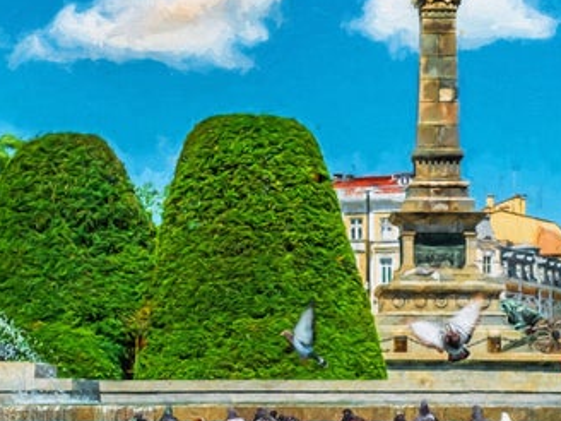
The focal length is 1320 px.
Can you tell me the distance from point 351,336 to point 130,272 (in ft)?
18.5

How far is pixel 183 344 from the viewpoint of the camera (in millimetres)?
24194

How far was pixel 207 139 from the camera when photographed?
86.1 feet

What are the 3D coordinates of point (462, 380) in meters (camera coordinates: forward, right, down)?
(22.66, 3.16, 2.95)

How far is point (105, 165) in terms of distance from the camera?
91.5 ft

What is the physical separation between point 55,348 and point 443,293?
12.5 m

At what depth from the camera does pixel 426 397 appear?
19.3 m

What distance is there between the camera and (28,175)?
2755cm

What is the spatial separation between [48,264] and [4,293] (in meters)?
1.04

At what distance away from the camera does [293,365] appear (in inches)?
924

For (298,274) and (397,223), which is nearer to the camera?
(298,274)

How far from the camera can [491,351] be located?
3272 cm

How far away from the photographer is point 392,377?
23.8 meters

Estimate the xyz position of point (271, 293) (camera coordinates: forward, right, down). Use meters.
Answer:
(24.47, -0.17, 1.54)

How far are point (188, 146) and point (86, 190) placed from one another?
2.52 m

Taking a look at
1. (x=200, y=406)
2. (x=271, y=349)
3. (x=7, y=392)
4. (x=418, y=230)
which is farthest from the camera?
(x=418, y=230)

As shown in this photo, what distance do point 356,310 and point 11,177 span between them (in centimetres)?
810

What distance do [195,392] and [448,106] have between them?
1784 cm

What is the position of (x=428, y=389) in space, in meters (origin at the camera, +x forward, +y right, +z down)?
(21.02, 2.38, 2.87)

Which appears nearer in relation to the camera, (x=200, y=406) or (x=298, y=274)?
(x=200, y=406)

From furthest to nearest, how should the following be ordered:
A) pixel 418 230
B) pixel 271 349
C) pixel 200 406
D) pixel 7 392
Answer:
pixel 418 230 > pixel 271 349 > pixel 7 392 > pixel 200 406

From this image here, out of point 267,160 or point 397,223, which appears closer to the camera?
point 267,160

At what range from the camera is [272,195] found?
25.4m
